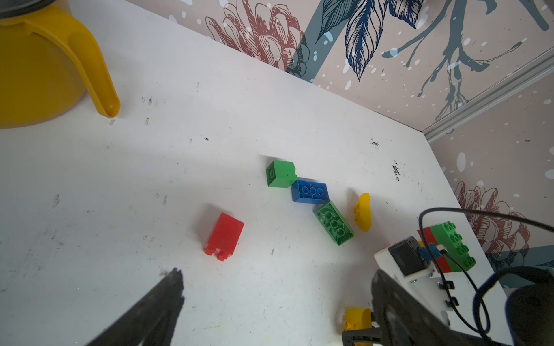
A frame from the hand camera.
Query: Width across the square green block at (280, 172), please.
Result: 4.8 cm.
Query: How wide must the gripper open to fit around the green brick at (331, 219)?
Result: 3.5 cm.
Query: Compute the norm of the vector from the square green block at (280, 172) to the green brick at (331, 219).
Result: 11.8 cm.
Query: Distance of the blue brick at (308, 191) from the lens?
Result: 33.5 cm.
